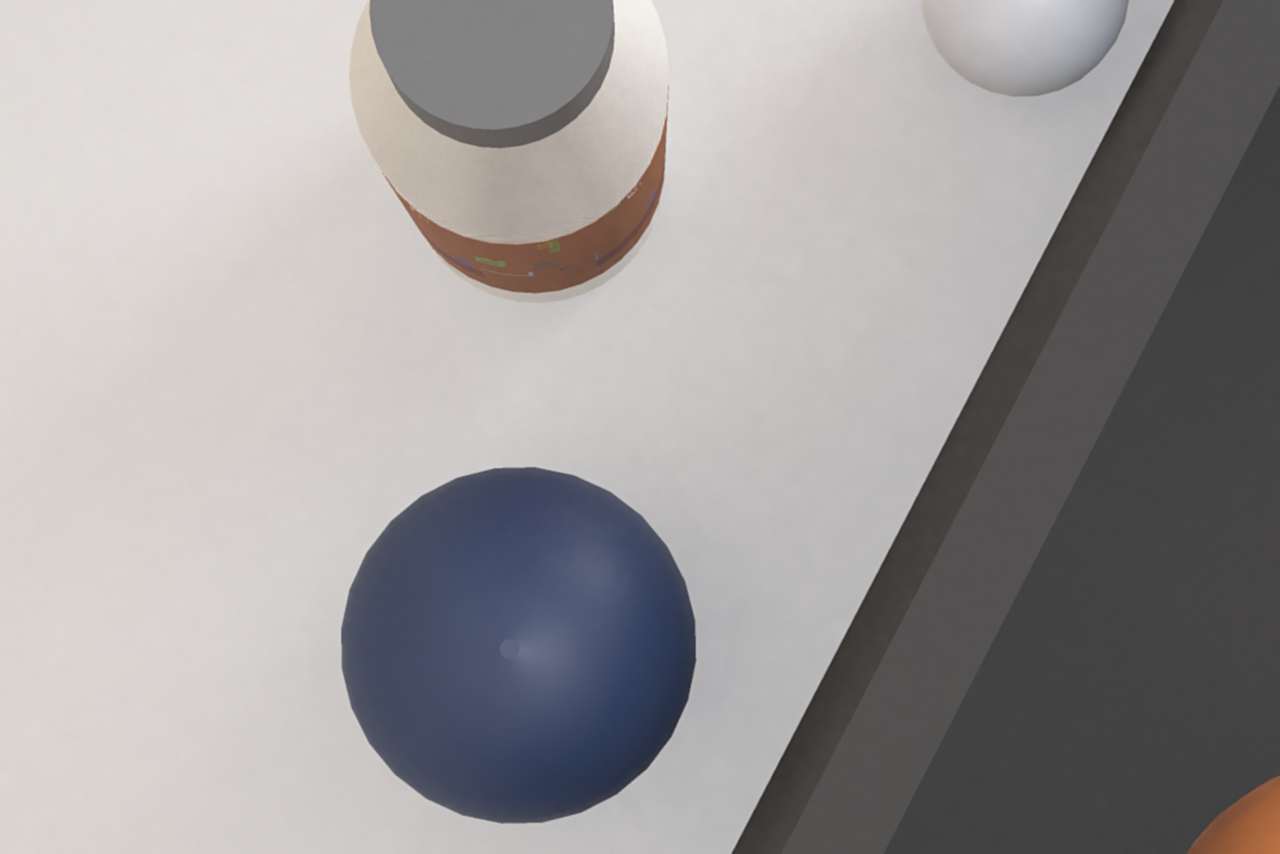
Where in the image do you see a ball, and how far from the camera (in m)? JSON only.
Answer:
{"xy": [518, 645], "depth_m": 0.360}

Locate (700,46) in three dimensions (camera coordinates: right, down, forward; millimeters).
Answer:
(11, -66, 423)

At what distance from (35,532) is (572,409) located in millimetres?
95

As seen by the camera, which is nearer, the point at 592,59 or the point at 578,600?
the point at 592,59

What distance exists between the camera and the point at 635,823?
41.5 cm

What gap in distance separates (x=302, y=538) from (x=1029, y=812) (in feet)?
0.435

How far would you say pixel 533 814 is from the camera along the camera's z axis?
376 millimetres

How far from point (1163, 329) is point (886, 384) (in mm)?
48

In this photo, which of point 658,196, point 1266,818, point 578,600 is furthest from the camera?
point 658,196

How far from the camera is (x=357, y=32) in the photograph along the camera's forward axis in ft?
1.096

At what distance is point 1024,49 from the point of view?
39.3 cm

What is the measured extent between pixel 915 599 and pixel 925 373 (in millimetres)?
85

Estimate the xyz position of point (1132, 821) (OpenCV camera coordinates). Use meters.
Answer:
(0.084, 0.067, 0.412)

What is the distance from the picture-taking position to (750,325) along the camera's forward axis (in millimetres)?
420

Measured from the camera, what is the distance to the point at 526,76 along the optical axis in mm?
297

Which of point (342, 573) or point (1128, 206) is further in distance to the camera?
point (342, 573)

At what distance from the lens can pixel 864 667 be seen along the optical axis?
359 millimetres

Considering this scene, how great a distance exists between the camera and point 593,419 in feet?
1.375
